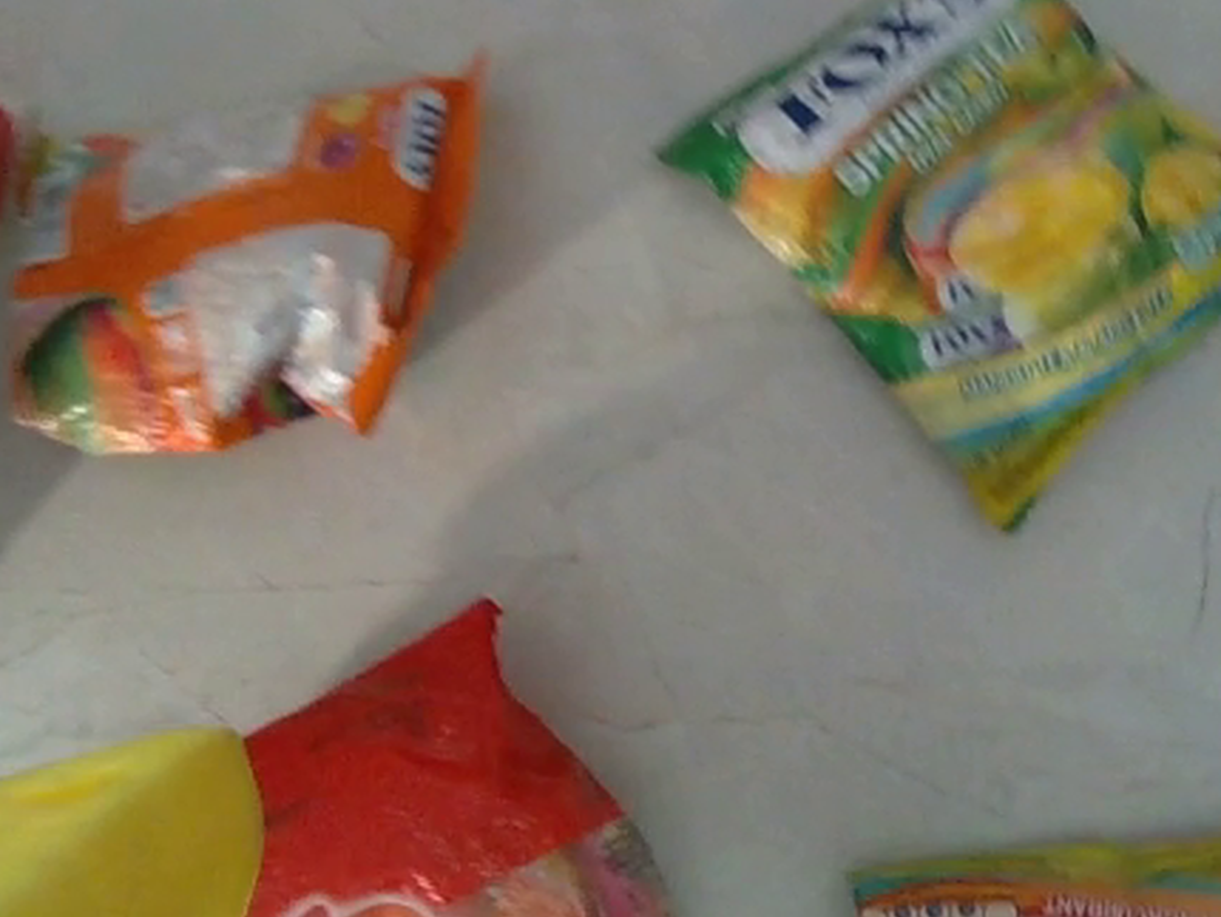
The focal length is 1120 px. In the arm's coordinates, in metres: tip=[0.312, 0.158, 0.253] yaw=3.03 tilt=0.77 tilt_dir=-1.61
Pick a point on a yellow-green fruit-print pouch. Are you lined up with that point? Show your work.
Yellow-green fruit-print pouch: pixel (1012, 220)
Spot straight below the gripper: (819, 737)
Gap right in the picture ~ 0.059 m
Gap up in the picture ~ 0.140 m
Picture right, in the arm's axes = (cos(yaw), sin(yaw)) = (cos(3.03), sin(3.03)) = (-0.994, 0.111)
Picture up, in the arm's axes = (-sin(yaw), cos(yaw)) = (-0.111, -0.994)
Move = gap right * picture right + gap up * picture up = 0.059 * (-0.994, 0.111) + 0.140 * (-0.111, -0.994) = (-0.074, -0.133) m
Goal = tip + move = (0.312, 0.158) + (-0.074, -0.133) = (0.238, 0.025) m
Distance to move = sqrt((-0.074)**2 + (-0.133)**2) = 0.152 m
Lined up (within 0.02 m)? 0.152 >= 0.02, so no
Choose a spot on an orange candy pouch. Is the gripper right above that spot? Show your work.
Orange candy pouch: pixel (225, 282)
Spot straight below the gripper: (819, 737)
Gap right in the picture ~ -0.164 m
Gap up in the picture ~ 0.123 m
Picture right, in the arm's axes = (cos(yaw), sin(yaw)) = (cos(3.03), sin(3.03)) = (-0.994, 0.111)
Picture up, in the arm's axes = (-sin(yaw), cos(yaw)) = (-0.111, -0.994)
Move = gap right * picture right + gap up * picture up = -0.164 * (-0.994, 0.111) + 0.123 * (-0.111, -0.994) = (0.149, -0.140) m
Goal = tip + move = (0.312, 0.158) + (0.149, -0.140) = (0.461, 0.018) m
Distance to move = sqrt(0.149**2 + (-0.140)**2) = 0.204 m
Lined up (within 0.02 m)? 0.204 >= 0.02, so no
